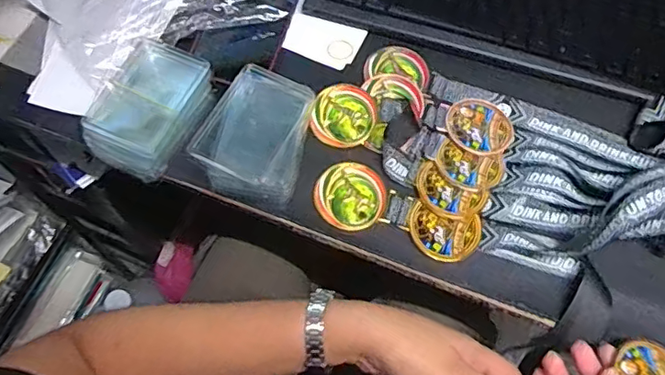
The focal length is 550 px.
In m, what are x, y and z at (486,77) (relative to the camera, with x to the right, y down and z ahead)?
(0.152, -0.109, 0.539)

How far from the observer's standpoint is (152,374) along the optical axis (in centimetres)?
38.9

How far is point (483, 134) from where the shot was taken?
0.508 meters

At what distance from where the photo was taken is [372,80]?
20.91 inches

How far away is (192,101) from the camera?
0.481 m

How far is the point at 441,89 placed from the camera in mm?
534

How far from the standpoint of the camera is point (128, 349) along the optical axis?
0.388 m

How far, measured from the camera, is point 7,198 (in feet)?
2.254

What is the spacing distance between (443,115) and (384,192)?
0.327 ft

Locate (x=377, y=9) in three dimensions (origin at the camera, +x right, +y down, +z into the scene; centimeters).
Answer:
(4.6, -18.2, 55.8)

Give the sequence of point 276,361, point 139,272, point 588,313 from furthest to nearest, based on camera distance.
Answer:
point 139,272, point 588,313, point 276,361

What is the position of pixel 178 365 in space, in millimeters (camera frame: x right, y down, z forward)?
(-111, 128, 392)

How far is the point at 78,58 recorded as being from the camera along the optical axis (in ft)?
1.707

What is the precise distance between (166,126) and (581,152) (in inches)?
14.78

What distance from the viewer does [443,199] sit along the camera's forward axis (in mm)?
480

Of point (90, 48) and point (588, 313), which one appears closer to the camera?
point (588, 313)

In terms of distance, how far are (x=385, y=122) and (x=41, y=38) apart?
1.174 ft

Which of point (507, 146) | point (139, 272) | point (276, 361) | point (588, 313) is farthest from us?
point (139, 272)

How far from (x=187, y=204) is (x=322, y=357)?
0.661 m

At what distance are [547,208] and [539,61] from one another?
0.515ft

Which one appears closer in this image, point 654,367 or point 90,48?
point 654,367

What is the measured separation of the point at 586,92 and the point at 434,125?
155 millimetres

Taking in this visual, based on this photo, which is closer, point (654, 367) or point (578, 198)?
point (654, 367)
